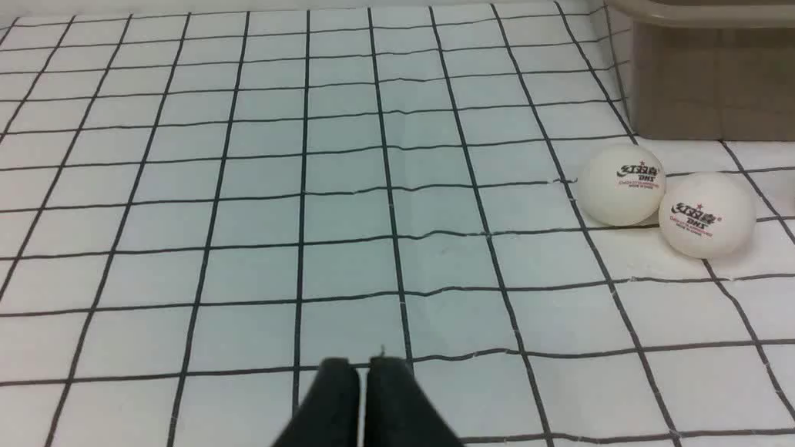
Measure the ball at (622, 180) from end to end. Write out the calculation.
Real size ≈ 3.9 cm
Edges: (604, 223), (637, 146)
Size in pixels = √((637 - 604)² + (223 - 146)²) = 84 px
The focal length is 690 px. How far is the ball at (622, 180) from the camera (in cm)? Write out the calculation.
Distance from the camera = focal length · real size / size in pixels = 690 · 3.9 / 84 = 32.0 cm
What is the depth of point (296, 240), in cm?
34.6
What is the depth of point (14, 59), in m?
0.500
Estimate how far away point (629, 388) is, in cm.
27.3
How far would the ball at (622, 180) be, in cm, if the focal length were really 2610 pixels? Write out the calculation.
Distance from the camera = focal length · real size / size in pixels = 2610 · 3.9 / 84 = 121.2 cm
